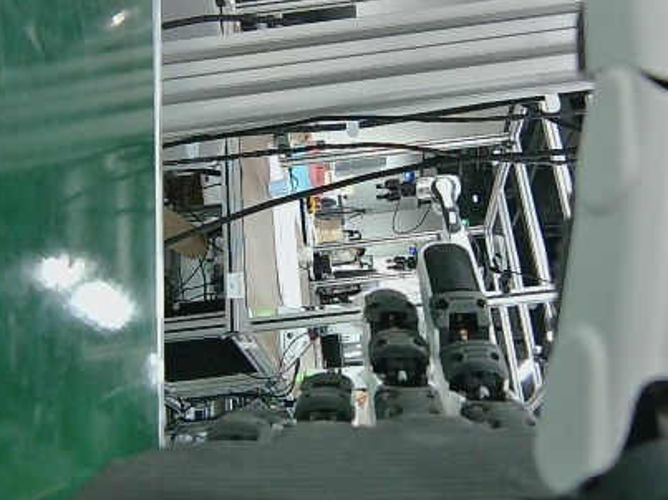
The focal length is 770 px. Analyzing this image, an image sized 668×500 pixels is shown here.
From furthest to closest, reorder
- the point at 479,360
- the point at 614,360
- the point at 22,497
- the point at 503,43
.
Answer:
the point at 503,43 > the point at 479,360 > the point at 22,497 > the point at 614,360

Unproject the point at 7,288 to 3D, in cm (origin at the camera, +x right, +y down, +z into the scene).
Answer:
(-6.8, 0.8, 16.0)

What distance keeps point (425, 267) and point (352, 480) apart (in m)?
0.161

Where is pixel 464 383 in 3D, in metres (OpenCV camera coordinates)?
(0.035, 0.036, 0.208)

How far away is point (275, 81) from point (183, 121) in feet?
0.221

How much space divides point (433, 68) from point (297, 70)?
89mm

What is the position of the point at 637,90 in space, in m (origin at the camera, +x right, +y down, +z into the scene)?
(0.029, -0.015, 0.073)

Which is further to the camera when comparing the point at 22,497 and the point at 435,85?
the point at 435,85

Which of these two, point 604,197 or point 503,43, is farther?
point 503,43

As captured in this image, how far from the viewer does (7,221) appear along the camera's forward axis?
0.163 meters

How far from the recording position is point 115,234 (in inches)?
9.78

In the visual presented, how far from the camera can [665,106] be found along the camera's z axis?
0.231 feet

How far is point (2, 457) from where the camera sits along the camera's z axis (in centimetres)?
15.0

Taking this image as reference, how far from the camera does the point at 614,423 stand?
0.071 meters

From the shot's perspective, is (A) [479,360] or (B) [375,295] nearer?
(A) [479,360]

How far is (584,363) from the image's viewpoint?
0.241ft

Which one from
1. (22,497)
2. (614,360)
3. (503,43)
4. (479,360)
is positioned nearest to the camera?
(614,360)

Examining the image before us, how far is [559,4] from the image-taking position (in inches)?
19.80

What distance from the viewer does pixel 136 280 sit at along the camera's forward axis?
0.889 feet

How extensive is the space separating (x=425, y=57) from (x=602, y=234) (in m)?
0.444

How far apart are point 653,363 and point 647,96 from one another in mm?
25

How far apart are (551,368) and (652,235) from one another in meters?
0.017

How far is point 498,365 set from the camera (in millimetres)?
218
